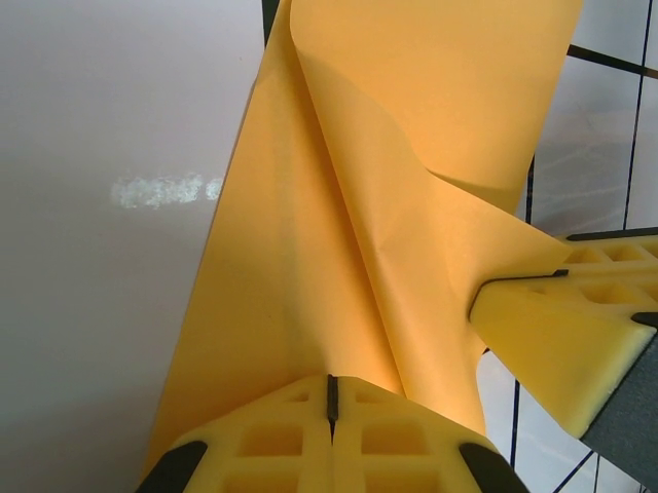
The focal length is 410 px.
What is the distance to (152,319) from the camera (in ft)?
0.23

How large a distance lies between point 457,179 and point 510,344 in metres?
0.05

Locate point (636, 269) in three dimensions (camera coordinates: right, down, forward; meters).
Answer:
(0.082, 0.006, 0.107)

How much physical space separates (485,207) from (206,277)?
73 millimetres

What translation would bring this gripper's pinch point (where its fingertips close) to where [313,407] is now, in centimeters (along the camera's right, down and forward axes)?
(-0.4, -0.5, -1.8)

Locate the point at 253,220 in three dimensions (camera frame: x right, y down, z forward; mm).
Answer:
(-14, -6, 78)

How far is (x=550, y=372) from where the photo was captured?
10.1 cm

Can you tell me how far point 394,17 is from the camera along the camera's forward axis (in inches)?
3.55

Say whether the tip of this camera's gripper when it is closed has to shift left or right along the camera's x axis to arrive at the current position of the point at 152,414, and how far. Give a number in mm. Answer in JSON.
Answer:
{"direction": "left", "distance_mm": 33}

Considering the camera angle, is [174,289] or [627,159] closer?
[174,289]

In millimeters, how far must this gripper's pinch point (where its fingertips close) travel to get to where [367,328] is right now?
18

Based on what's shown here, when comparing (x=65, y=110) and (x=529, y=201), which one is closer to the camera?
(x=65, y=110)

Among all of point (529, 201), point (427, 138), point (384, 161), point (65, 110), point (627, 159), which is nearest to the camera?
point (65, 110)

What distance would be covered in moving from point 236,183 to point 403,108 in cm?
4.6

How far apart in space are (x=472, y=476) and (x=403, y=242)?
48 mm

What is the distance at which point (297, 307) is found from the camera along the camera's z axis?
8.8cm

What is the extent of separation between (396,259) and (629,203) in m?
0.18

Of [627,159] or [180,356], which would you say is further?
[627,159]

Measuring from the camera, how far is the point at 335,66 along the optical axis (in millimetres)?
82

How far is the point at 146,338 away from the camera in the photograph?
0.228 ft

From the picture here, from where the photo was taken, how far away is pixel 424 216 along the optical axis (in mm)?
96

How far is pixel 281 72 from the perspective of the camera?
77 millimetres

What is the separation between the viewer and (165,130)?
0.218 ft

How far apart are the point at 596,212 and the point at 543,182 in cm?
5.5

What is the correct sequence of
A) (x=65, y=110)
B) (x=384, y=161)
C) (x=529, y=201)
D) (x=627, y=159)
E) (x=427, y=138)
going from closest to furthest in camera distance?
(x=65, y=110) → (x=384, y=161) → (x=427, y=138) → (x=529, y=201) → (x=627, y=159)

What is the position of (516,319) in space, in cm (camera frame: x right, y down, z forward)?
(5.0, 1.9, 10.7)

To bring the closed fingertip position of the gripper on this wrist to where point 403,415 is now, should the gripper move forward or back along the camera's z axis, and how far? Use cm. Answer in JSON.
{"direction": "back", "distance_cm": 2.2}
